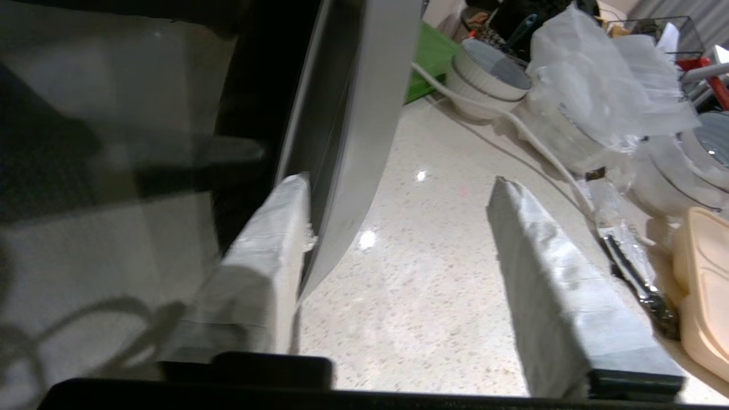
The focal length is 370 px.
I want to know how far the green tray at (430,54) is from the crumpled plastic bag at (592,85). (in metres) Tell me briefly.
Roughly 0.231 m in a straight line.
How much further away from here is the beige lid at (707,267) than pixel (304,333) (metres)? Tell me briefly.
The beige lid at (707,267) is farther by 0.140 m.
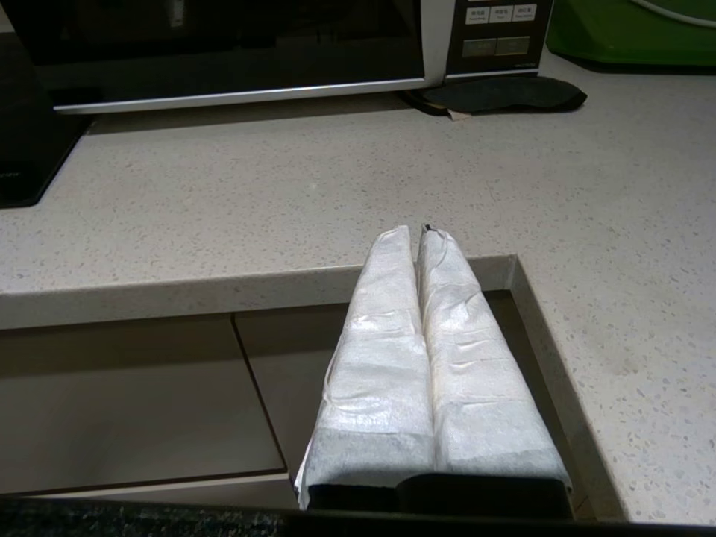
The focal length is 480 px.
I want to know how far pixel (268,96) is from the microwave at (237,44). (in metres) Tell me briefly.
Roughly 0.051 m in a straight line.
How much further away from here is the microwave at (237,44) than pixel (670,221) (metres)? Tell me briefly.
The microwave at (237,44) is farther by 0.067 m.
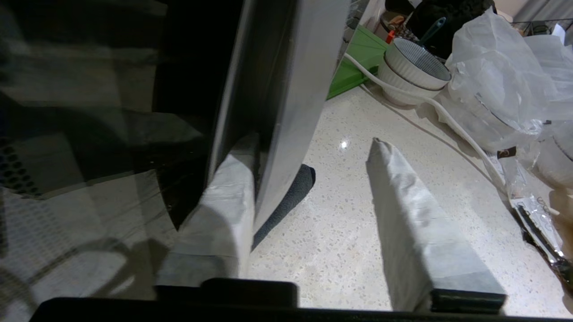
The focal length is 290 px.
I want to know how far pixel (499,103) is from pixel (313,221). (in metres) Tell me briefly.
Roughly 0.332 m in a straight line.
How much further away from here is pixel (418,124) than pixel (279,248) (metres)? Tell me briefly.
Pixel (418,124) is farther by 0.208 m.
